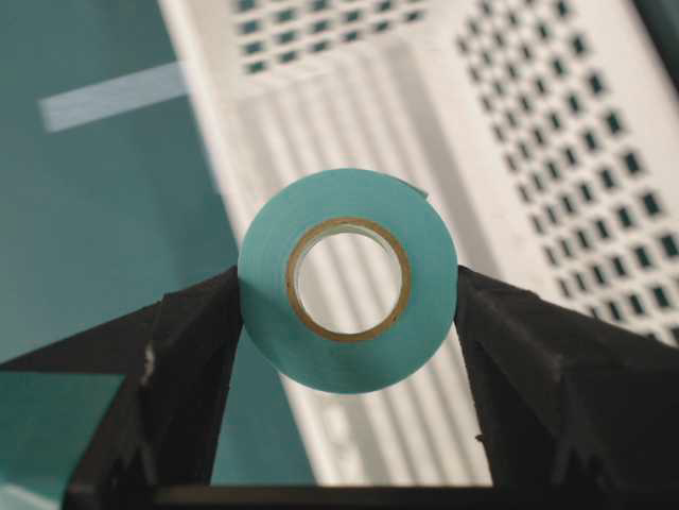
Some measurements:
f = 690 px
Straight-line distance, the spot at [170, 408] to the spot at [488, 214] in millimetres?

approx 252 millimeters

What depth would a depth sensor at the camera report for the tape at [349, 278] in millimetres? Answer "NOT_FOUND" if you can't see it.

Looks like 324 millimeters.

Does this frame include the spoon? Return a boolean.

False

